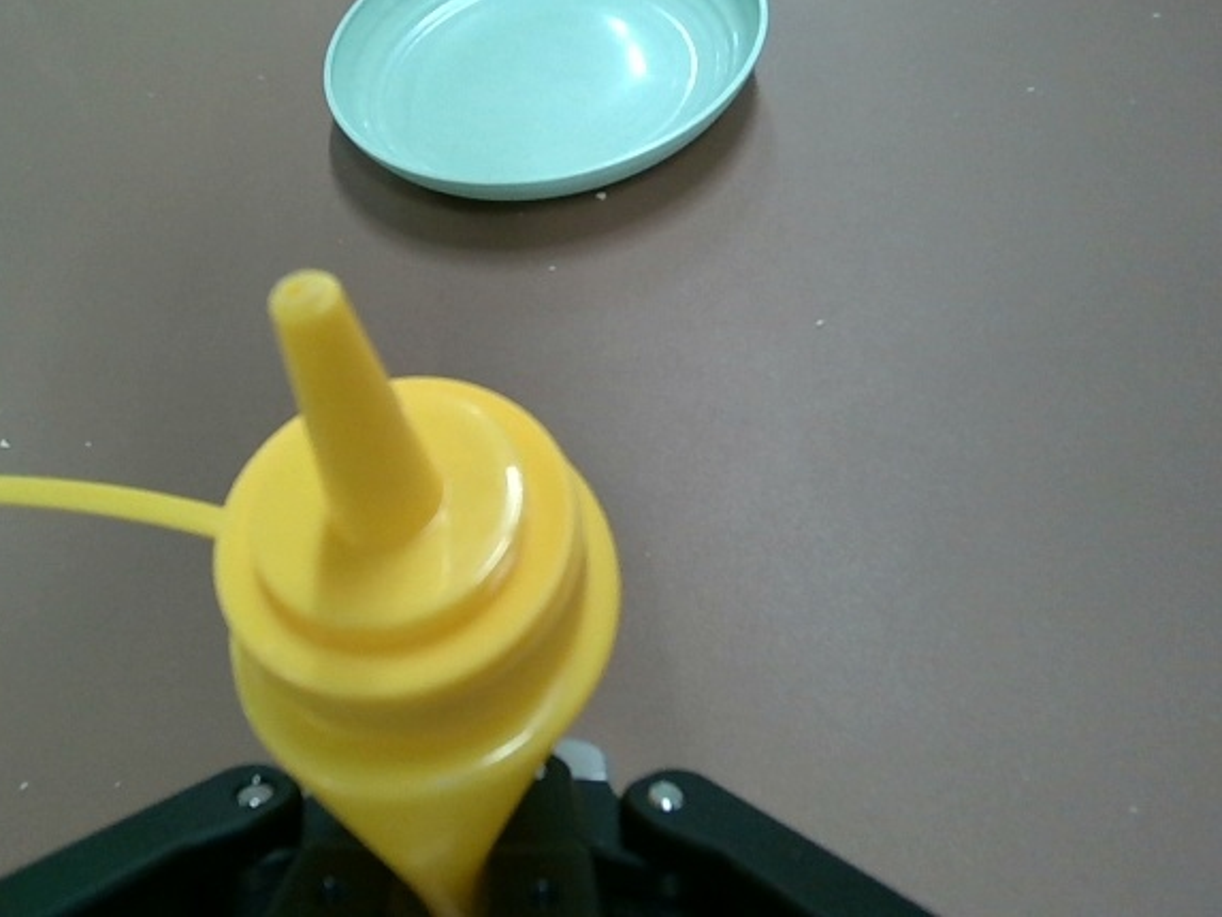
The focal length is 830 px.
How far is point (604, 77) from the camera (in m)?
0.372
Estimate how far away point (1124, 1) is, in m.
0.355
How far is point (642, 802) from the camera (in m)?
0.108
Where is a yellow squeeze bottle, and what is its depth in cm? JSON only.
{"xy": [414, 555], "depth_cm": 8.8}
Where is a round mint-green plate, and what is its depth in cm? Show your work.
Location: (536, 58)
Edges: (327, 97), (766, 9)
Apparent size = sqrt((766 - 327)**2 + (97 - 9)**2) = 448 px
Physical size ~ 19.5 cm
Depth = focal length * physical size / apparent size = 830 * 19.5 / 448 = 36.1 cm
